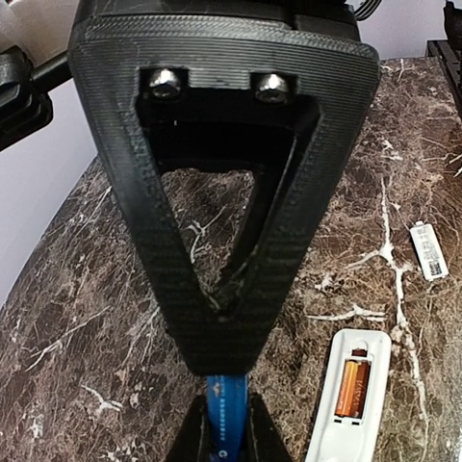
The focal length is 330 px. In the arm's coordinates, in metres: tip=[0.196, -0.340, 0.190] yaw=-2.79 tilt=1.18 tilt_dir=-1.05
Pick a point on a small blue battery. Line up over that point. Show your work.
Small blue battery: at (226, 390)
Spot straight below the gripper: (308, 441)
Error right in the image ≈ 0.009 m (measured in the arm's xy plane; from this camera angle, the point appears left of the landing spot)
Error up in the image ≈ 0.000 m
Image right, in the arm's axes = (cos(yaw), sin(yaw)) = (cos(-2.79), sin(-2.79)) = (-0.939, -0.344)
Image up, in the arm's axes = (-sin(yaw), cos(yaw)) = (0.344, -0.939)
Move = error right · image right + error up · image up = 0.009 · (-0.939, -0.344) + 0.000 · (0.344, -0.939) = (-0.008, -0.003) m
Target = tip + move = (0.196, -0.340) + (-0.008, -0.003) = (0.188, -0.343) m
Distance to move = √((-0.008)² + (-0.003)²) = 0.009 m
Lined up already (within 0.02 m)? 0.009 < 0.02, so yes
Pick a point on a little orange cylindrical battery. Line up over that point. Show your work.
Little orange cylindrical battery: at (348, 380)
Spot straight below the gripper: (308, 441)
Error right in the image ≈ 0.037 m
Error up in the image ≈ 0.042 m
Image right, in the arm's axes = (cos(yaw), sin(yaw)) = (cos(-2.79), sin(-2.79)) = (-0.939, -0.344)
Image up, in the arm's axes = (-sin(yaw), cos(yaw)) = (0.344, -0.939)
Move = error right · image right + error up · image up = 0.037 · (-0.939, -0.344) + 0.042 · (0.344, -0.939) = (-0.020, -0.052) m
Target = tip + move = (0.196, -0.340) + (-0.020, -0.052) = (0.176, -0.392) m
Distance to move = √((-0.020)² + (-0.052)²) = 0.056 m
Lined up already (within 0.02 m)? 0.056 ≥ 0.02, so no
